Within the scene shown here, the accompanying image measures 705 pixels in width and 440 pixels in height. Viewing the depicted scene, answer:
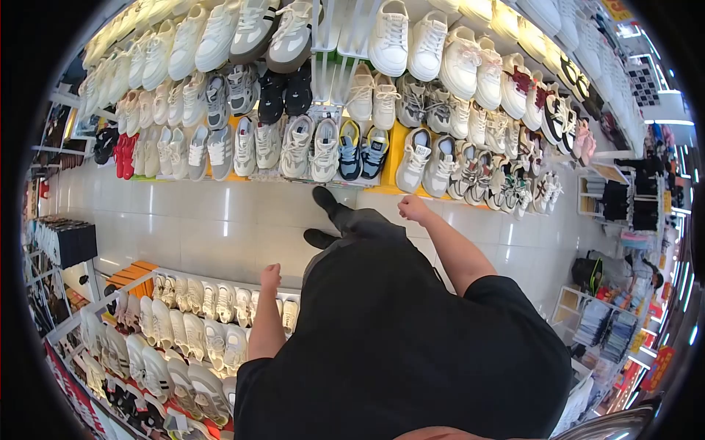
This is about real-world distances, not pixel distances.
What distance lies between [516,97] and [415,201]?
0.461 metres

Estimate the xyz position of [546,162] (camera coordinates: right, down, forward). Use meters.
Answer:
(1.312, -0.530, 1.176)

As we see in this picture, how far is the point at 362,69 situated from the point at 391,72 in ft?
1.141

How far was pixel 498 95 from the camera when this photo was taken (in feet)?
1.510

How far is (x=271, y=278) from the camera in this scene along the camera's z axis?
0.567 m

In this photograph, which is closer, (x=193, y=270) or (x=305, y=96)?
(x=305, y=96)

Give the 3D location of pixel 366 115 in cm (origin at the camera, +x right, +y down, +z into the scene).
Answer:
(0.1, -43.8, 73.9)

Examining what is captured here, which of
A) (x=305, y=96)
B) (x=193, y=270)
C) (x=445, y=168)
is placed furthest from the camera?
(x=193, y=270)

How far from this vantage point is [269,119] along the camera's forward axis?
69.2 cm

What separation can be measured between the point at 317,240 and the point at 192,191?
1.480 m

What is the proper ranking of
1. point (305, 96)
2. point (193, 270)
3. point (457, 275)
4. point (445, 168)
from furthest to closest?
point (193, 270)
point (445, 168)
point (305, 96)
point (457, 275)

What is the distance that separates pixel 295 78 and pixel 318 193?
0.759 meters

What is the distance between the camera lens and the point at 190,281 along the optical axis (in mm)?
1141

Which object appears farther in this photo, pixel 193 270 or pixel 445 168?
pixel 193 270

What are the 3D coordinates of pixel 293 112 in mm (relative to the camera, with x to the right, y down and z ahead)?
(-257, -436, 684)

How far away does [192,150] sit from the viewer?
68.7 centimetres

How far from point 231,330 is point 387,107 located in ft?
3.573

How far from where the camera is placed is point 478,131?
2.651ft

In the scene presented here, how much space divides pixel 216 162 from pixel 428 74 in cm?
81.9

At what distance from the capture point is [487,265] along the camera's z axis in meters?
0.379

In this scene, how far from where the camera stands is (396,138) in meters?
0.825

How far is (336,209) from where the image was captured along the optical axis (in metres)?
1.226
